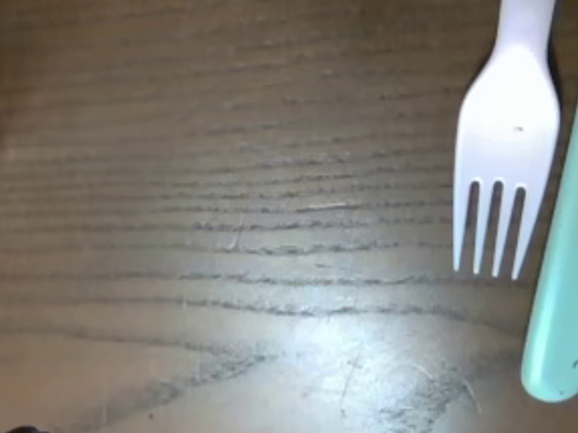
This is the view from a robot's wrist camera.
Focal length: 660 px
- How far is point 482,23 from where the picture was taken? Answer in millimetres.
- approximately 162 millimetres
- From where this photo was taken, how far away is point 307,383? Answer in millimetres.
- approximately 205 millimetres
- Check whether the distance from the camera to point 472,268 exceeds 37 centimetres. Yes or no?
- no
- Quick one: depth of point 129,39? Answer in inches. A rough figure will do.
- approximately 7 inches
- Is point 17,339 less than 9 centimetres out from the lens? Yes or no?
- no
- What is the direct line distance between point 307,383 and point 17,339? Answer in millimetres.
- approximately 97 millimetres
